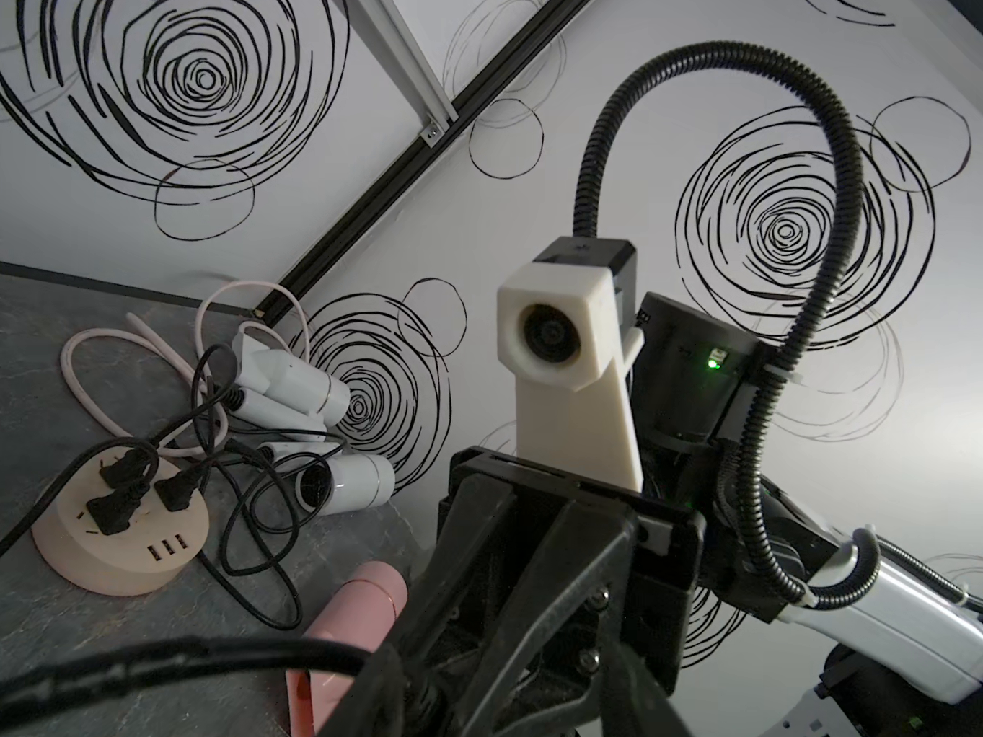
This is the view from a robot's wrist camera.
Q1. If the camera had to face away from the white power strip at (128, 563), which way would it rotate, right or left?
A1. right

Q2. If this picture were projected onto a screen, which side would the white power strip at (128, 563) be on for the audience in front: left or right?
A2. left

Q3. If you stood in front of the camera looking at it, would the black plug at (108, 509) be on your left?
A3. no

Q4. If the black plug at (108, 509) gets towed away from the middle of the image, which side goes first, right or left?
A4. left

